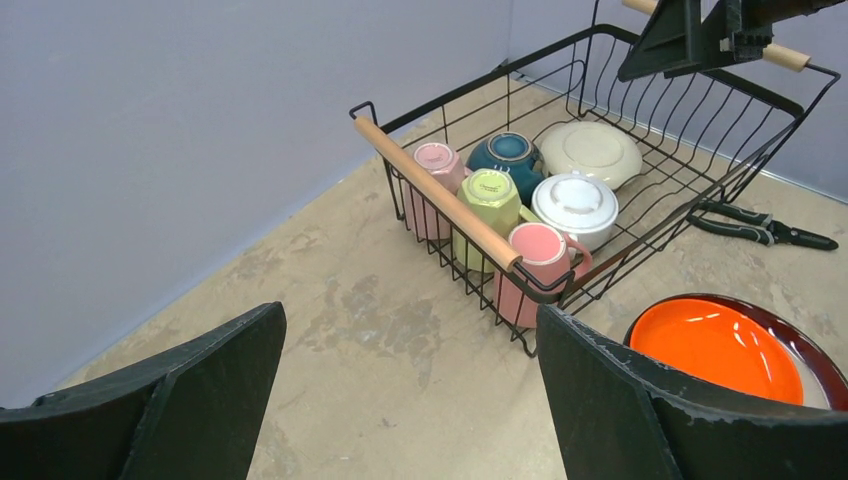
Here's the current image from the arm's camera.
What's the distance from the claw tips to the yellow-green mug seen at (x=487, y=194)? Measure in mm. about 347 mm
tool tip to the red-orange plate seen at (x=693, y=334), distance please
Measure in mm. about 428 mm
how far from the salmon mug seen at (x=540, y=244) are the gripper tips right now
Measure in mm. about 311 mm
